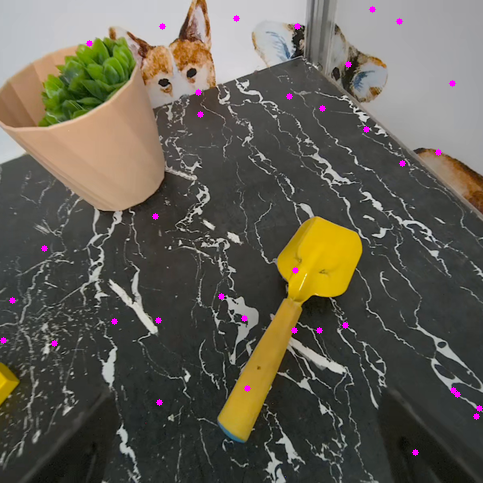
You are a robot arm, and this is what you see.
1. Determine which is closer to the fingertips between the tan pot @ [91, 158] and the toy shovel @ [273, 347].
The toy shovel.
